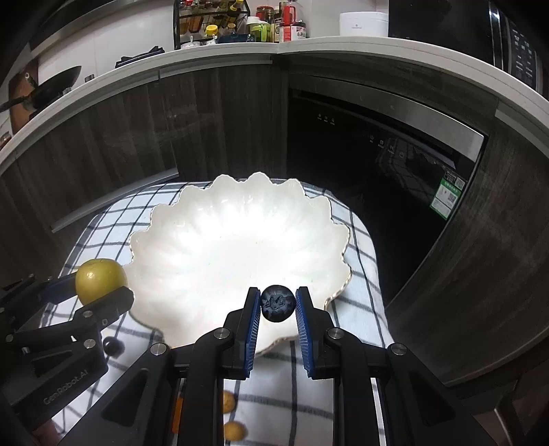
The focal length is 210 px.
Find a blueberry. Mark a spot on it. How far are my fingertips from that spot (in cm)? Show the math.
Where the fingertips would meet: at (278, 294), depth ≈ 12.9 cm
Blueberry: at (278, 303), depth ≈ 10.5 cm
Forward = object depth − fingertip depth = 10.5 − 12.9 = -2.4 cm
Right of the fingertips ≈ 0.0 cm
Down from the fingertips ≈ -0.2 cm
Total distance = √(forward² + right² + down²) = √((-2.4)² + 0.0² + (-0.2)²) = 2.4 cm
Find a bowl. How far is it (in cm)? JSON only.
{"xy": [172, 240], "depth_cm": 30.3}
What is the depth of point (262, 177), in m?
0.342
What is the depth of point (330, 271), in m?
0.240
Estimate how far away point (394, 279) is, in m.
0.489
